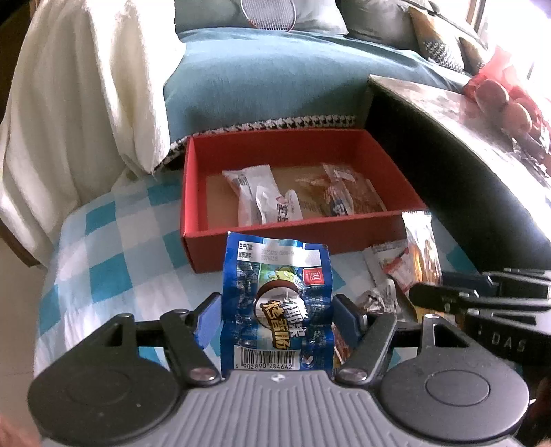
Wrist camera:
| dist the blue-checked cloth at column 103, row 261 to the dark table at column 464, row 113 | 66.3 cm |
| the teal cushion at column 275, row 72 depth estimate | 32.8 cm |
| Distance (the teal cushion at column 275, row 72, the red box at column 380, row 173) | 22.1 cm |
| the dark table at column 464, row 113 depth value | 36.5 cm |
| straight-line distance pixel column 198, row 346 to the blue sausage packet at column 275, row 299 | 7.2 cm |
